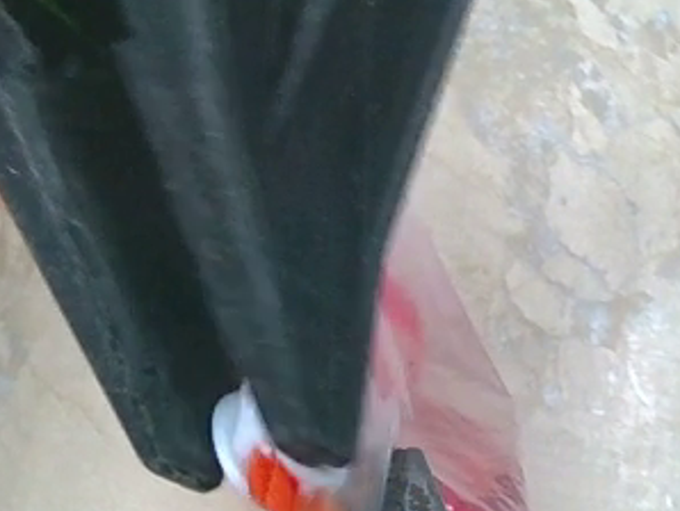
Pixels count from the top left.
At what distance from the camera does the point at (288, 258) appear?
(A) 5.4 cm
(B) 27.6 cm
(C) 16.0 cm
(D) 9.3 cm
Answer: D
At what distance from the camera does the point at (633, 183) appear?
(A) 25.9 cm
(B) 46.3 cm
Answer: B
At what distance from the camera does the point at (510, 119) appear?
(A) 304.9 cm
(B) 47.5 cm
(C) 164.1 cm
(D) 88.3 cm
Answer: B
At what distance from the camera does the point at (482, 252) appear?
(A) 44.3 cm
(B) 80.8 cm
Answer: A
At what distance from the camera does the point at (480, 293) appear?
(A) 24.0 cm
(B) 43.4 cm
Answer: B
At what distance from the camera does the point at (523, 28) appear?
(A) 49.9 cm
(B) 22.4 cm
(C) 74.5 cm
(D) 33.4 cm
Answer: A
